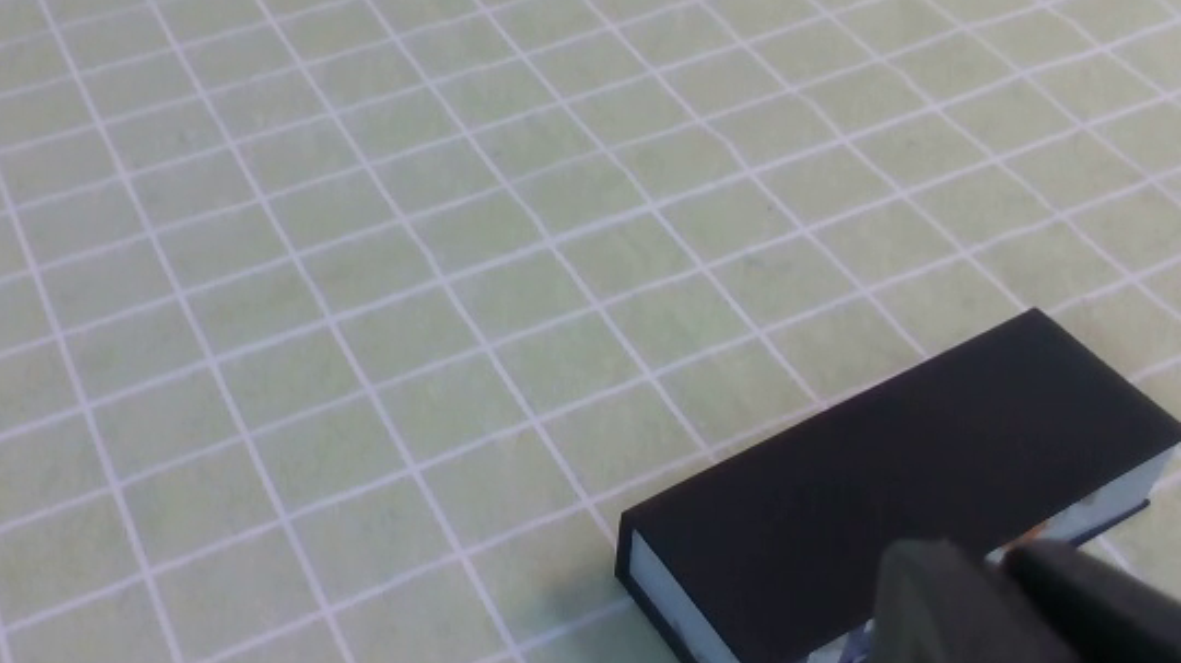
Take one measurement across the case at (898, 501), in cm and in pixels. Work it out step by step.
Physical span ≈ 17.5 cm
Edge pixels: (665, 637), (1119, 374)
Apparent span = √((1119 - 665)² + (637 - 374)²) = 525 px
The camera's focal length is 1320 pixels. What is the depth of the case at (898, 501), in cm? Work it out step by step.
Distance = focal length · physical span / apparent span = 1320 · 17.5 / 525 = 44.0 cm
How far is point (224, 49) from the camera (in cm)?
63.6
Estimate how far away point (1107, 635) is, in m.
0.09
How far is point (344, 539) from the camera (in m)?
0.45
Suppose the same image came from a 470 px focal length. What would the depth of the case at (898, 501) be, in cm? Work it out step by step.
Distance = focal length · physical span / apparent span = 470 · 17.5 / 525 = 15.7 cm
